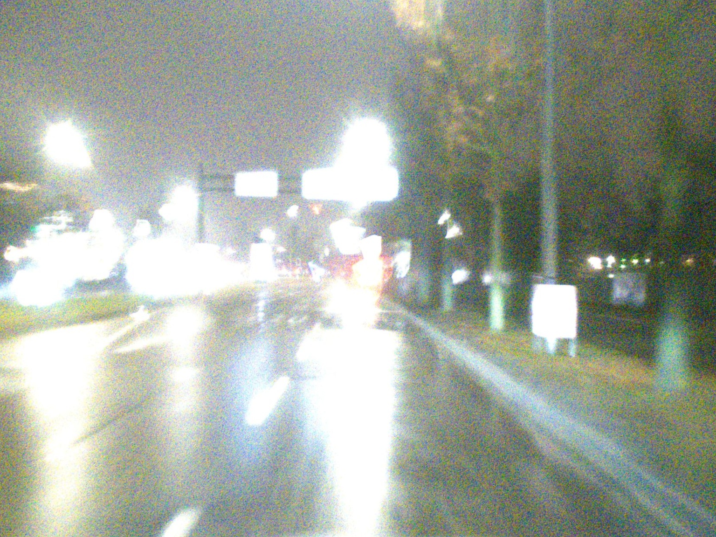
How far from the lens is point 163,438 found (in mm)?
7020

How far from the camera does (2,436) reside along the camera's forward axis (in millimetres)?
6915

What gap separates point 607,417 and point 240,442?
352 centimetres

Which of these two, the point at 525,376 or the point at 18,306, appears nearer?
the point at 525,376

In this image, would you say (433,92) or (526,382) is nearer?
(526,382)

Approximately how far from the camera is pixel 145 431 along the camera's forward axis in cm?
714

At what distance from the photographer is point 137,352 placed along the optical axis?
45.4 ft

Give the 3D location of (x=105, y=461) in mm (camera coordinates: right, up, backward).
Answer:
(-2051, -1498, -6189)

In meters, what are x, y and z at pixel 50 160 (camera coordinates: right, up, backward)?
(-23.39, 7.84, -57.98)

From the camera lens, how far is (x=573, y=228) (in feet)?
154

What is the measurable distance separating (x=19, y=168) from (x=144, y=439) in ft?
154

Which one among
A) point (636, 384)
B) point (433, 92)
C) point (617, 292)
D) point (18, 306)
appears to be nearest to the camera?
point (636, 384)

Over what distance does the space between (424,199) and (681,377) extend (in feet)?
93.3

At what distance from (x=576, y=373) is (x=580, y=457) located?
3.93 metres

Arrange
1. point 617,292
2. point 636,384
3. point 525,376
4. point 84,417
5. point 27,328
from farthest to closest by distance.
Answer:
1. point 617,292
2. point 27,328
3. point 525,376
4. point 636,384
5. point 84,417

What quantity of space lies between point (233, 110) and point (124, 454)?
3757 cm

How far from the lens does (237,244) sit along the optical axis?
42.9 m

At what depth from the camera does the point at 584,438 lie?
6796mm

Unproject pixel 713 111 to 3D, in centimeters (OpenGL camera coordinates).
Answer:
(354, 149, -739)

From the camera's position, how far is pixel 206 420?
772cm

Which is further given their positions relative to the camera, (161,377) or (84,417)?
(161,377)

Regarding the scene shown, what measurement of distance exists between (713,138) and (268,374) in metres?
37.2

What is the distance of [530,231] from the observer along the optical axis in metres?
55.9
